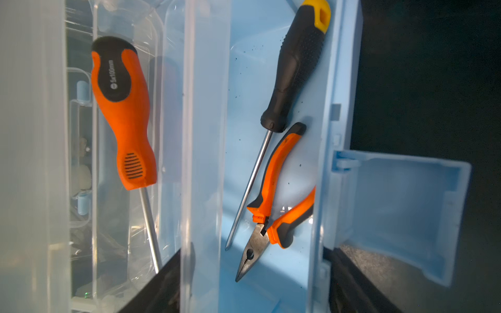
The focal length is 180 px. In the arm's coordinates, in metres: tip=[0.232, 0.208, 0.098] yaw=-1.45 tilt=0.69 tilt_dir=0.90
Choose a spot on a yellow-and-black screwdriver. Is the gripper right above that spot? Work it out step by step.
Yellow-and-black screwdriver: pixel (303, 40)
Going straight down, the gripper lands at: (292, 216)
Offset right in the picture ≈ 0.013 m
Offset up in the picture ≈ 0.133 m
Picture right, in the arm's axes = (cos(yaw), sin(yaw)) = (cos(-1.45), sin(-1.45)) = (0.121, -0.993)
Picture up, in the arm's axes = (-sin(yaw), cos(yaw)) = (0.993, 0.121)
Move = offset right × picture right + offset up × picture up = 0.013 × (0.121, -0.993) + 0.133 × (0.993, 0.121) = (0.134, 0.003) m
New position = tip + move = (0.232, 0.208) + (0.134, 0.003) = (0.366, 0.211) m
Distance to move = √(0.134² + 0.003²) = 0.134 m
Lined up (within 0.02 m)? 0.134 ≥ 0.02, so no
